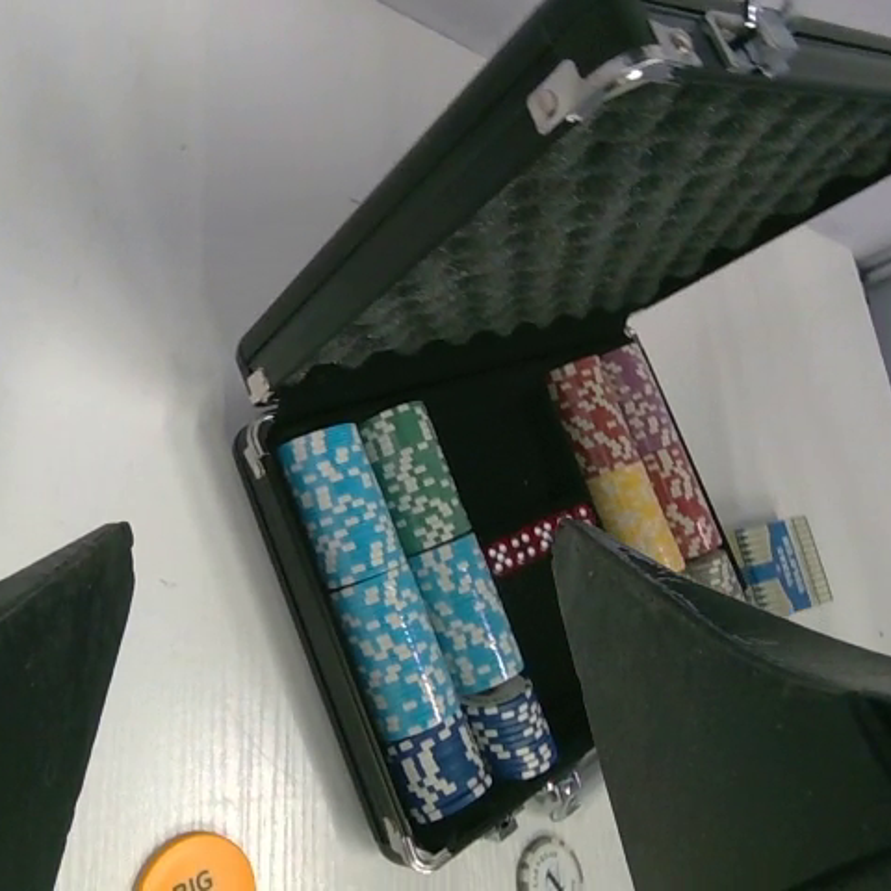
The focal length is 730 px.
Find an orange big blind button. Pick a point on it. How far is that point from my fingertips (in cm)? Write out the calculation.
Where the fingertips would meet: at (340, 536), depth: about 14.9 cm
Orange big blind button: at (201, 862), depth: about 28.3 cm
Ahead = object depth - fingertip depth = 28.3 - 14.9 = 13.4 cm
Right of the fingertips: about -5.7 cm
Down from the fingertips: about 14.4 cm
Straight-line distance = sqrt(ahead^2 + right^2 + down^2) = sqrt(13.4^2 + (-5.7)^2 + 14.4^2) = 20.5 cm
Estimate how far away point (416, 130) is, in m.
0.482
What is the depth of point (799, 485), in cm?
59.8
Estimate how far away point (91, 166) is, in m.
0.350
